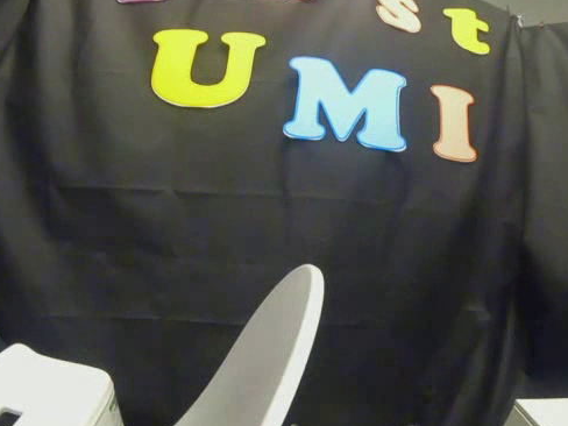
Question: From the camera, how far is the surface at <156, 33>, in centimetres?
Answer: 101.5

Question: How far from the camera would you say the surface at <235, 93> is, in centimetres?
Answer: 103.6

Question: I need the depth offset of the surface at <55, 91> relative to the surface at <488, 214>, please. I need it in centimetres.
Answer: -21.6

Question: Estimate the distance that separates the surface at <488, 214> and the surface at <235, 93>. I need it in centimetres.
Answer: 89.4

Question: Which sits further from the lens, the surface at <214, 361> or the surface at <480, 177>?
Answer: surface at <480, 177>

